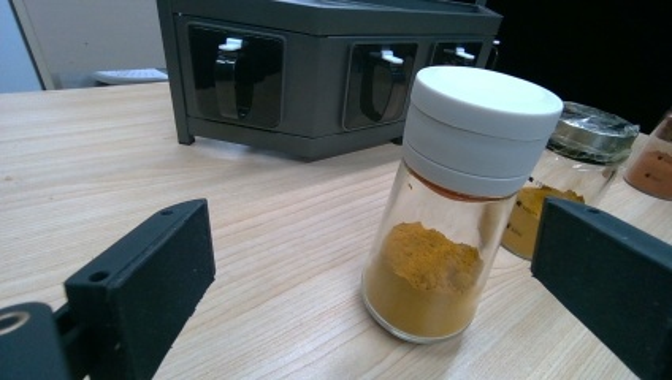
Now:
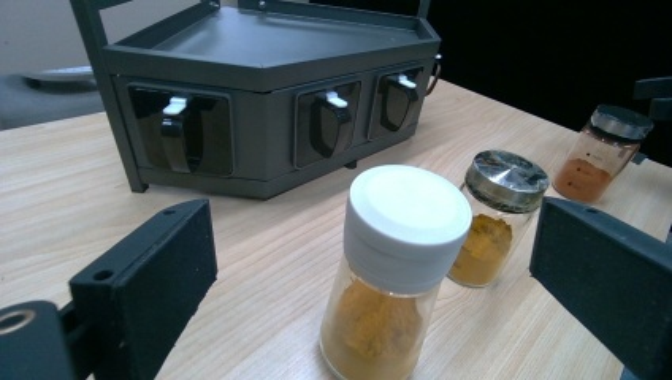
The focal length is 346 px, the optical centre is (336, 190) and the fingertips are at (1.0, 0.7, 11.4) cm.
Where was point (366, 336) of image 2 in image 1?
[419, 270]
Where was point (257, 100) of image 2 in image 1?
[312, 44]
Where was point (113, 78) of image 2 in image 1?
[175, 17]
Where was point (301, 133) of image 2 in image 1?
[353, 90]
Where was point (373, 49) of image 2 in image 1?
[432, 12]
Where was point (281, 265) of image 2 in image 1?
[321, 217]
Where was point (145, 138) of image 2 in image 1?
[197, 83]
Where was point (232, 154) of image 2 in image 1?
[281, 104]
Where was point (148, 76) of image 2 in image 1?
[208, 16]
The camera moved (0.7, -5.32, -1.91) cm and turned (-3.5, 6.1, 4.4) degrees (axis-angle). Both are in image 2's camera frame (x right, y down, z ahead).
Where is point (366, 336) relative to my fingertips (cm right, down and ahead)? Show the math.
Match in image 1: (419, 270)
Lens distortion: small
With the camera's turn undone = (419, 270) rotated by (3.5, -6.1, -4.4) degrees = (385, 242)
Parallax in y = 242 - 336 = -94 px
Pixels from centre = 242 - 190 = 52 px
Depth = (focal length * move down - pixels from centre * move ahead) / parallax = (346 * (-5.32) - 52 * (-1.91)) / (-94) = (-1840.72 - (-99.32)) / (-94) = -1741.4 / (-94) = 18.5 cm
Right of the camera = (x - centre x) * depth / focal length = (366 - 336) * 18.5 / 346 = 1.6 cm
Down from the camera = (y - centre y) * depth / focal length = (336 - 190) * 18.5 / 346 = 7.8 cm
From the fingertips = (right, down, depth) - fingertips = (1.6, 7.8, 18.5) - (1.0, 0.7, 11.4) = (0.6, 7.1, 7.1) cm
Is that point where the fingertips would close? no
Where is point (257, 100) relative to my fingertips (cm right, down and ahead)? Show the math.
Match in image 1: (312, 44)
Lens distortion: small
With the camera's turn undone = (312, 44) rotated by (3.5, -6.1, -4.4) degrees = (261, 20)
Parallax in y = 20 - 100 = -80 px
Pixels from centre = 20 - 190 = -170 px
Depth = (focal length * move down - pixels from centre * move ahead) / parallax = (346 * (-5.32) - (-170) * (-1.91)) / (-80) = (-1840.72 - 324.7) / (-80) = -2165.42 / (-80) = 27.1 cm
Right of the camera = (x - centre x) * depth / focal length = (257 - 336) * 27.1 / 346 = -6.2 cm
Down from the camera = (y - centre y) * depth / focal length = (100 - 190) * 27.1 / 346 = -7.0 cm
From the fingertips = (right, down, depth) - fingertips = (-6.2, -7.0, 27.1) - (1.0, 0.7, 11.4) = (-7.2, -7.7, 15.7) cm
Is that point where the fingertips would close? no
